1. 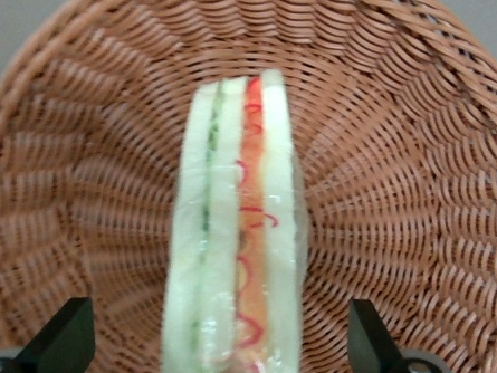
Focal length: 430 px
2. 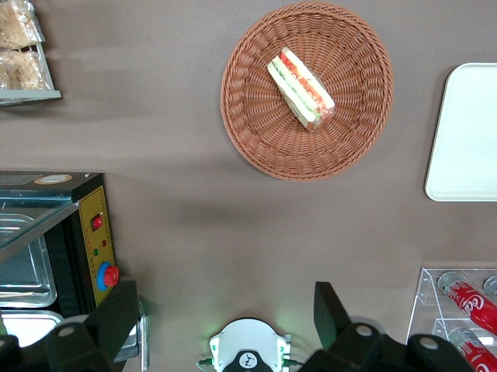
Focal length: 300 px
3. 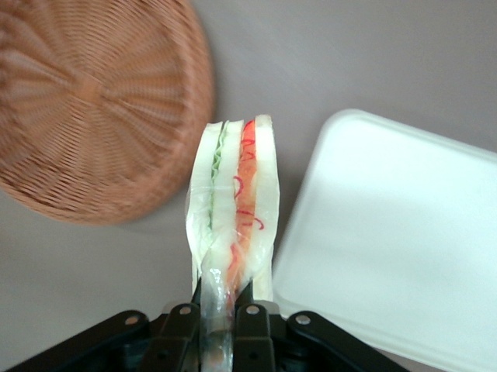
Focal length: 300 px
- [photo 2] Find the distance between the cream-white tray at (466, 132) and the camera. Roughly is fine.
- about 58 cm
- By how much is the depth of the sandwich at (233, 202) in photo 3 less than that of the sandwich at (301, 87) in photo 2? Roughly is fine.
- 32 cm
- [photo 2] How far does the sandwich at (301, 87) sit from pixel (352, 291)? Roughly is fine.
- about 49 cm
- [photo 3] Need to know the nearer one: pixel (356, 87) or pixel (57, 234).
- pixel (356, 87)
